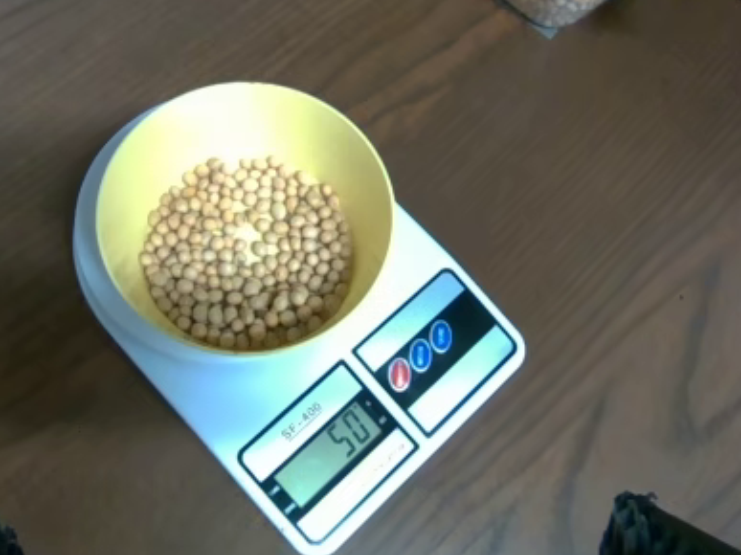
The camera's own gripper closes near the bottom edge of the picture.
Measured along the approach axis, the fingertips are short of the scale at 320,421 by 17cm.
Measured along the approach axis, the fingertips are short of the bowl at 232,121 by 22cm.
To line the gripper up with the bowl at 232,121, it should move 4cm left and 3cm up.
